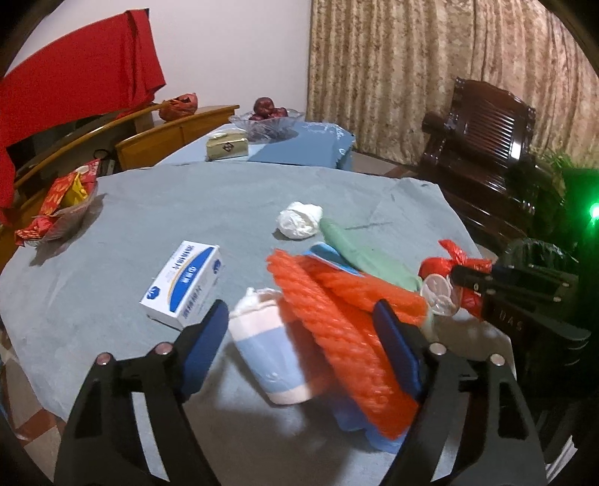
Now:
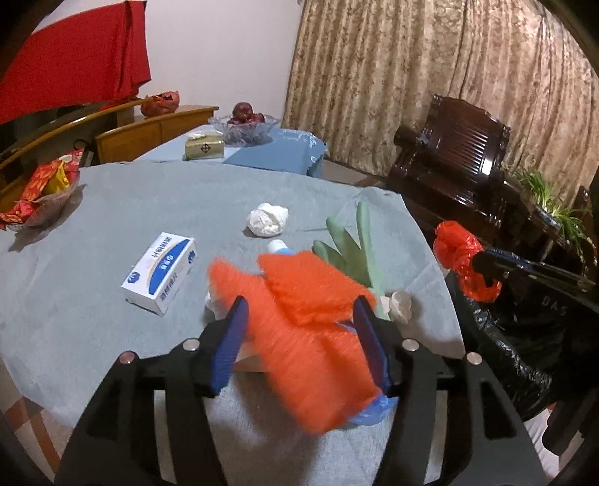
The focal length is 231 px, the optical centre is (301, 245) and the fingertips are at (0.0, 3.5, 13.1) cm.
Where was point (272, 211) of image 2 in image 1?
[304, 210]
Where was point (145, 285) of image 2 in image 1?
[165, 301]
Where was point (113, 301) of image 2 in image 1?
[134, 320]
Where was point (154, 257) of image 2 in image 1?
[175, 269]
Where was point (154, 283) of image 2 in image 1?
[175, 299]
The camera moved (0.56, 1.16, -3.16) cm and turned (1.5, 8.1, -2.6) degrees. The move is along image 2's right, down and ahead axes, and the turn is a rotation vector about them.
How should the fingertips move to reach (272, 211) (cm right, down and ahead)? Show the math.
Match in image 1: (304, 210)
Lens distortion: small
With the camera's turn undone = (304, 210) rotated by (-1.5, -8.1, 2.6) degrees = (273, 215)
Shift in y = 215 - 211 = 4 px, too small to triangulate
Estimated depth ≈ 32.5 cm
Right of the camera ≈ -4.2 cm
Down from the camera ≈ -4.9 cm
From the fingertips = (right, down, depth) - fingertips = (-4.2, -4.9, 32.5) - (0.0, 3.5, 13.1) = (-4.2, -8.4, 19.4) cm
Between the fingers? no
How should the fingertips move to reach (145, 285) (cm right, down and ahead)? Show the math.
Match in image 1: (165, 301)
Lens distortion: too large to triangulate
Estimated depth ≈ 20.6 cm
Right of the camera ≈ -17.0 cm
Down from the camera ≈ 4.4 cm
From the fingertips = (right, down, depth) - fingertips = (-17.0, 4.4, 20.6) - (0.0, 3.5, 13.1) = (-17.0, 0.9, 7.5) cm
Between the fingers? no
